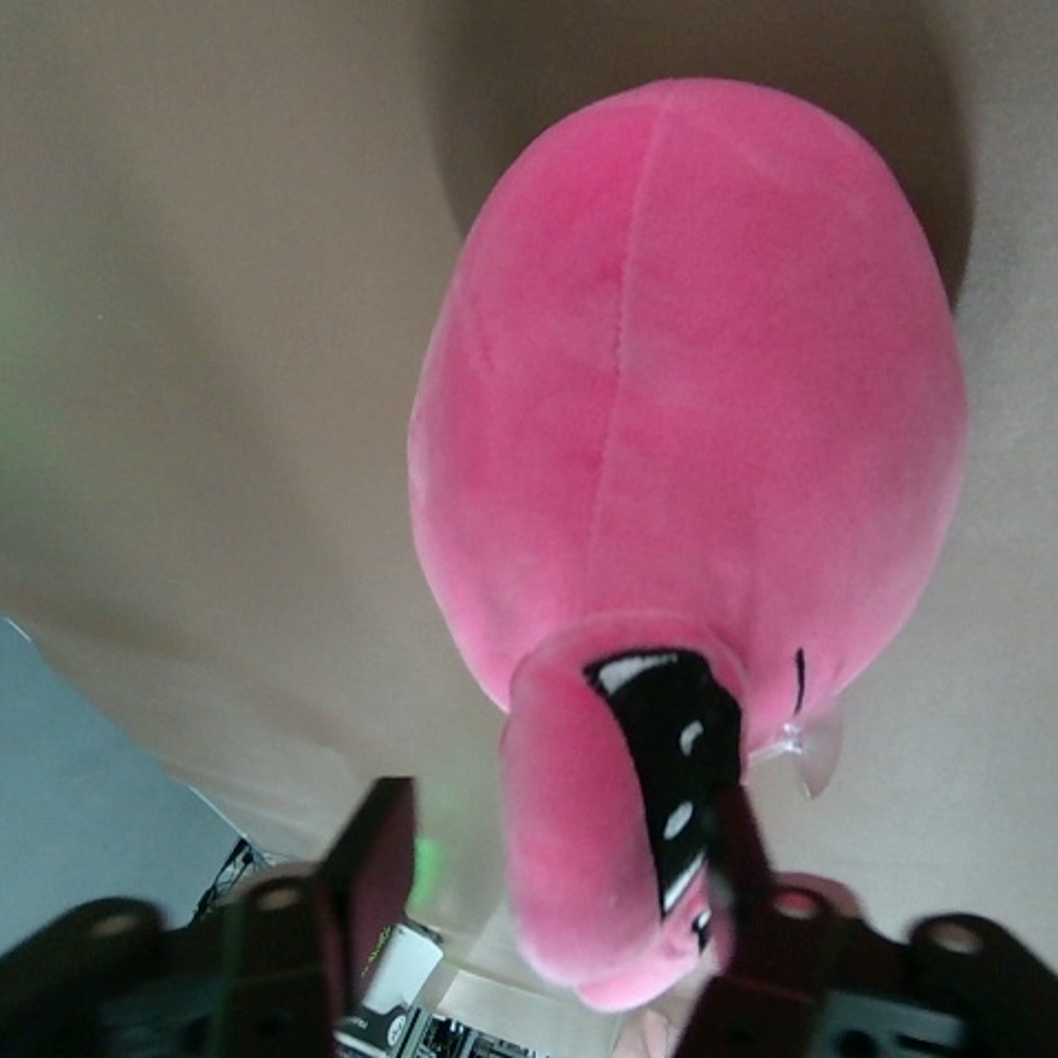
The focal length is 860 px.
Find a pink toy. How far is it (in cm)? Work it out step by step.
Location: (688, 417)
Edge pixels: (517, 924), (804, 105)
Size in pixels = √((804 - 517)² + (924 - 105)²) = 868 px
Physical size ≈ 17.1 cm
Depth = focal length × physical size / size in pixels = 860 × 17.1 / 868 = 16.9 cm
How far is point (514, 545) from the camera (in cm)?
16.9
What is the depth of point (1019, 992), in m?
0.10
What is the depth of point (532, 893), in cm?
14.2
